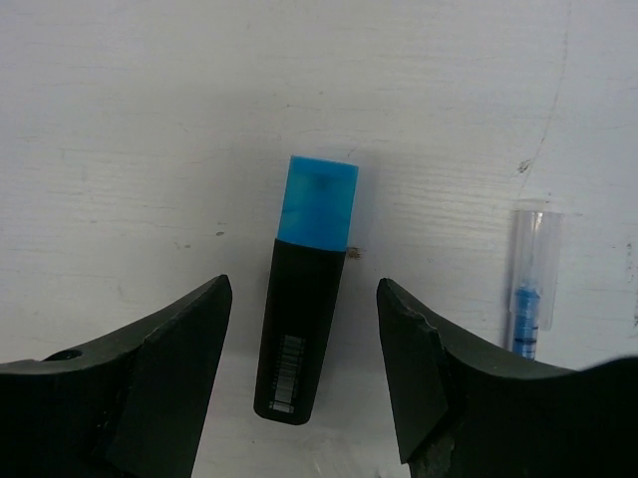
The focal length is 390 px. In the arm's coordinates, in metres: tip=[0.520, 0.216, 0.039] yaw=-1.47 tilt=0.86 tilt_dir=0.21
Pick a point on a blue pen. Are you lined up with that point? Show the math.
Blue pen: at (534, 271)
Where the gripper would land, going straight down: (302, 288)
Gap right in the image: about 0.089 m
Gap up in the image: about 0.007 m
Image right, in the arm's axes = (cos(yaw), sin(yaw)) = (cos(-1.47), sin(-1.47)) = (0.101, -0.995)
Image up, in the arm's axes = (-sin(yaw), cos(yaw)) = (0.995, 0.101)
Move = gap right * image right + gap up * image up = 0.089 * (0.101, -0.995) + 0.007 * (0.995, 0.101) = (0.016, -0.088) m
Goal = tip + move = (0.520, 0.216) + (0.016, -0.088) = (0.536, 0.128) m
Length of the move = sqrt(0.016^2 + (-0.088)^2) = 0.089 m
Lined up (within 0.02 m)? 0.089 >= 0.02, so no
